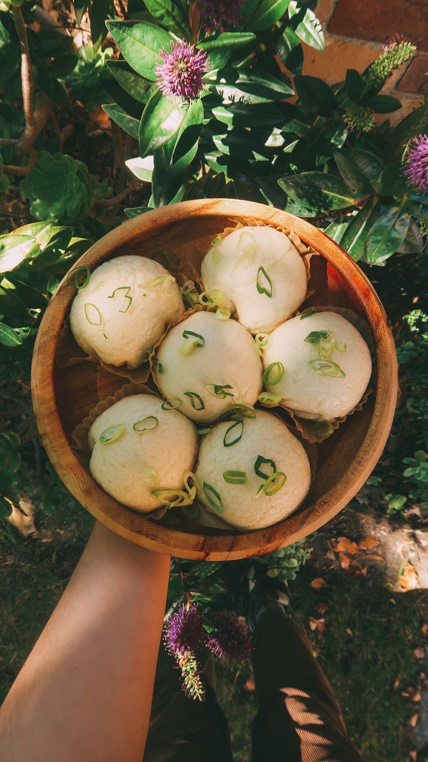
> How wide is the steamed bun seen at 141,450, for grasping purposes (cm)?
7.4 cm
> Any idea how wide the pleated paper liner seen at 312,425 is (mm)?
100 mm
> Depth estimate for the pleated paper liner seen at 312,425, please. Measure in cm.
39.0 cm
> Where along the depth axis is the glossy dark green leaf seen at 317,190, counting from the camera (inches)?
16.5 in
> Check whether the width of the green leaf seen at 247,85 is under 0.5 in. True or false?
False
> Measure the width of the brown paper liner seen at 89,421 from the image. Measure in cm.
8.4 cm
